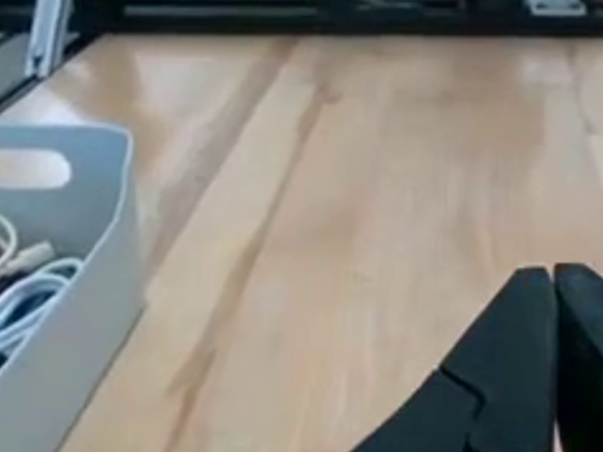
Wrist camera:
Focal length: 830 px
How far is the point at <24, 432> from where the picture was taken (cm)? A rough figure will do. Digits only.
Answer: 29
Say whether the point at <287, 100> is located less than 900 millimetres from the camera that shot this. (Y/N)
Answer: Y.
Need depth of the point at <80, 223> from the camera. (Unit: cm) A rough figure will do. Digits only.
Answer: 38
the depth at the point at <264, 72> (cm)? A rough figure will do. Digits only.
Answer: 60
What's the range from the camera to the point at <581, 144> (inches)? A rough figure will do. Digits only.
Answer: 19
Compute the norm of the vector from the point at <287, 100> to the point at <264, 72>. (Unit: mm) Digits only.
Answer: 55
